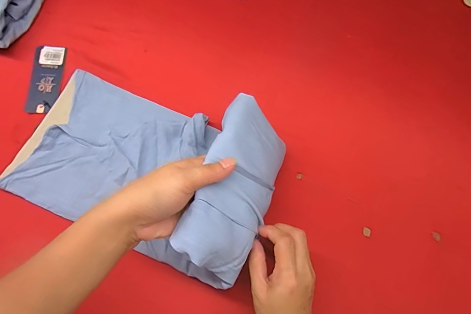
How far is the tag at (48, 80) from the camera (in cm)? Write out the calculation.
Endpoints: (52, 46), (39, 114)
Real span ≈ 11.3 cm
Span in pixels = √((52 − 39)² + (114 − 46)²) = 69 px
Focal length ≈ 290 px
Depth = focal length × real span ÷ span in pixels = 290 × 11.3 ÷ 69 = 47.5 cm
